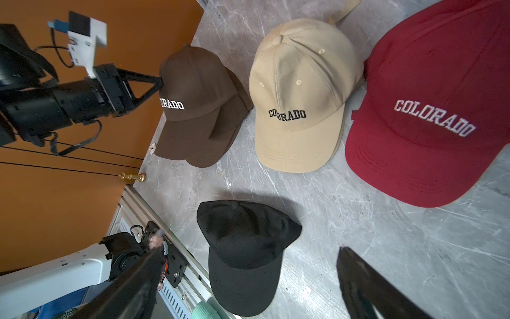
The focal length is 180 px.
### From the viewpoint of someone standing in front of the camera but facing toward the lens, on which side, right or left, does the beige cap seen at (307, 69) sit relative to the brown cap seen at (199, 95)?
left

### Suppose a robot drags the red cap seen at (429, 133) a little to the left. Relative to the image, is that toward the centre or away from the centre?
toward the centre

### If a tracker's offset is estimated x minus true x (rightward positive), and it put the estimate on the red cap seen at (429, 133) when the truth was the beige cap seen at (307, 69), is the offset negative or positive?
positive

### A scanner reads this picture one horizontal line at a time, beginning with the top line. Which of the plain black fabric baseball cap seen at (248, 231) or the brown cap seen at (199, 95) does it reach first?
the brown cap

